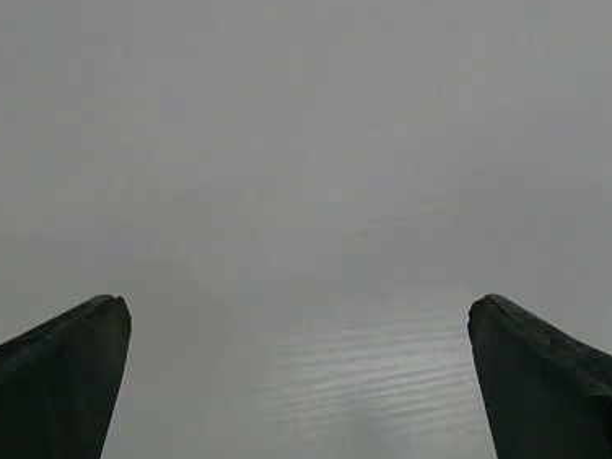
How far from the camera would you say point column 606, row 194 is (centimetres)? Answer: approximately 26.4 centimetres
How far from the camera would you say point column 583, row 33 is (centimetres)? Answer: approximately 28.8 centimetres
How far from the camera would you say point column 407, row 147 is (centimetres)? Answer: approximately 29.4 centimetres
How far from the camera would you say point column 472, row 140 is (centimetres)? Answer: approximately 28.7 centimetres
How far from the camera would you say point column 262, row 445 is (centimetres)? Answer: approximately 27.1 centimetres
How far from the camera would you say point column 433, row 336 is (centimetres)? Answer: approximately 26.5 centimetres
